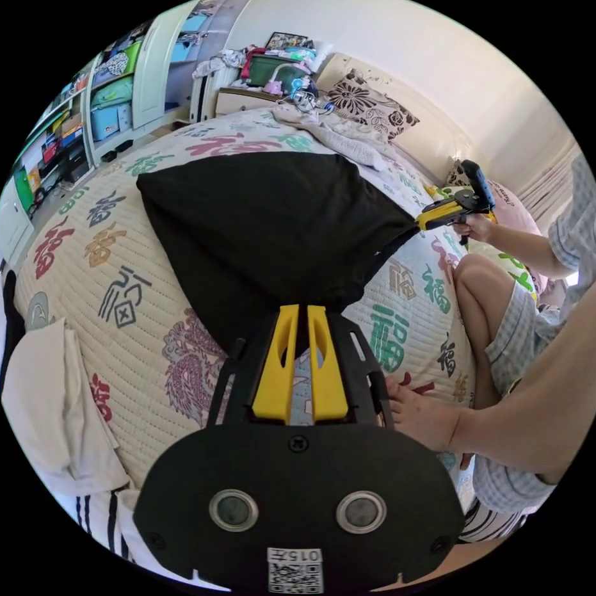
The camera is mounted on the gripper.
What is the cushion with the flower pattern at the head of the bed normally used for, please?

Resting or leaning on

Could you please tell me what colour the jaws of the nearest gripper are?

Yellow

how far is it the spot seen at (262, 226) to the point at (422, 302)

Approx. 30.3 cm.

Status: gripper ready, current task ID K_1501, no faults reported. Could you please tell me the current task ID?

K_1501

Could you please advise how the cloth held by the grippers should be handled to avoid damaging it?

Grip the edges and lift gently

From this vantage point, how far off is the spot seen at (262, 226)?

Approx. 21.5 cm.

How far does the point at (235, 391) sit from the point at (368, 401)?

Approx. 5.4 cm.

Please report the distance between the lens and the point at (368, 401).

Approx. 6.1 cm.

